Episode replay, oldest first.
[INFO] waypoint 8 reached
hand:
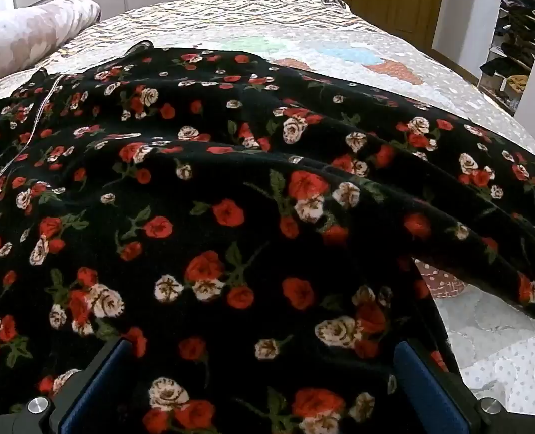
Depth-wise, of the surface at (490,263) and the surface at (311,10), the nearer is the surface at (490,263).
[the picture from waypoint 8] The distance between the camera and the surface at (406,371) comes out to 3.4 in.
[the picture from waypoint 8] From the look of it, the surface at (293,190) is 4.9 in from the camera.
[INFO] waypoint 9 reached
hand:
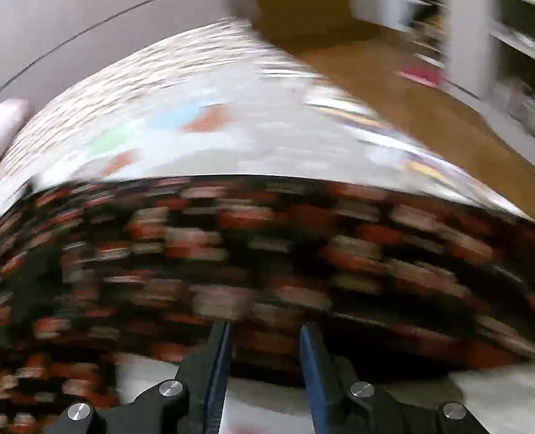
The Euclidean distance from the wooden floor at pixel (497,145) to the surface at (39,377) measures 63.4 in.
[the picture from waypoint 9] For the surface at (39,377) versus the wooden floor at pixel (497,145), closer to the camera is the surface at (39,377).
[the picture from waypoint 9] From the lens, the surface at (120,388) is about 6.5 in away.
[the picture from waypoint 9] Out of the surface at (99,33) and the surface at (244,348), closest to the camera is the surface at (244,348).
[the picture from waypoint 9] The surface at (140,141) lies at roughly 16.4 in from the camera.
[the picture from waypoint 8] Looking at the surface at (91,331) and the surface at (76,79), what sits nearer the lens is the surface at (91,331).
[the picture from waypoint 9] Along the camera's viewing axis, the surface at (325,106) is 14.2 in out.
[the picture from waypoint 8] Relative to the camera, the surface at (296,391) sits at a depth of 3.6 in.
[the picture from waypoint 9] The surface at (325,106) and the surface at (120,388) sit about 14.1 in from each other.
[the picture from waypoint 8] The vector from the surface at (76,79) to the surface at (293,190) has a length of 11.3 in.
